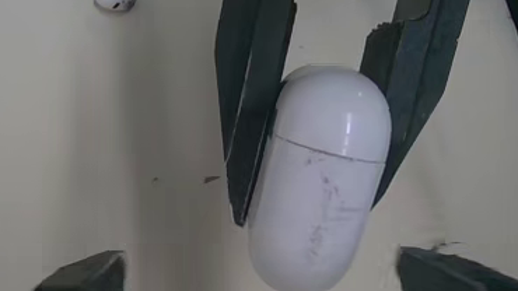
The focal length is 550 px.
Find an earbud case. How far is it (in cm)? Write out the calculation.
Pixel: (315, 186)
Endpoints: (261, 166), (375, 196)
Span in pixels = sqrt((375 - 261)**2 + (196 - 166)**2) = 118 px
Physical span ~ 2.1 cm
Depth = focal length * physical span / span in pixels = 550 * 2.1 / 118 = 9.8 cm
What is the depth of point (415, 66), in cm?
10.6
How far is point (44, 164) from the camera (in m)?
0.22
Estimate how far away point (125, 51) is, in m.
0.25
